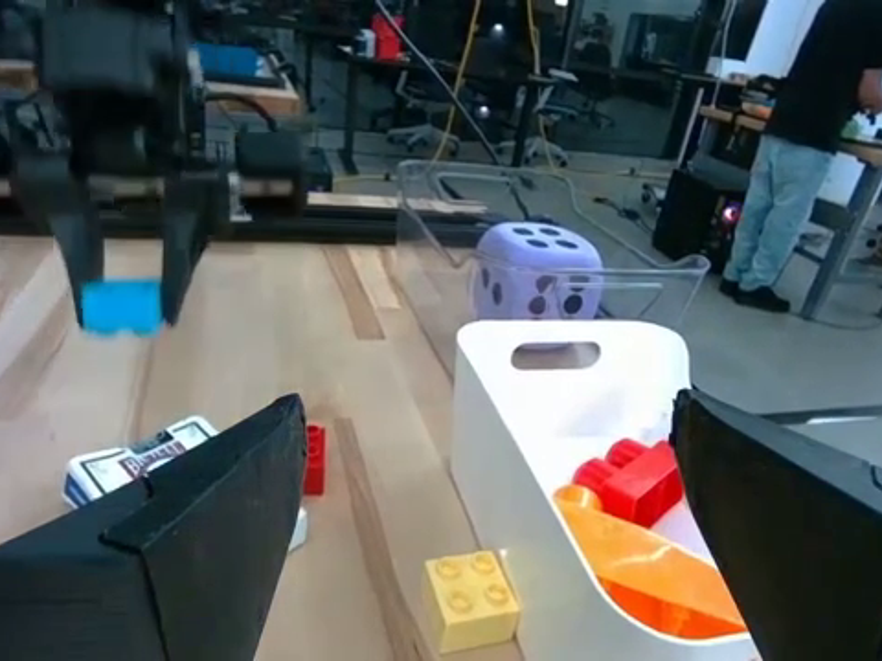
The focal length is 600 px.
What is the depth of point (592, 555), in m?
0.25
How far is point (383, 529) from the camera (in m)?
0.29
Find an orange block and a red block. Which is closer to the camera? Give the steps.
Orange block: at (664, 584), depth ≈ 24.2 cm
Red block: at (631, 478), depth ≈ 29.7 cm
Compare the depths: 24.2 < 29.7
Closer to the camera: orange block
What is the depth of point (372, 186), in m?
3.51
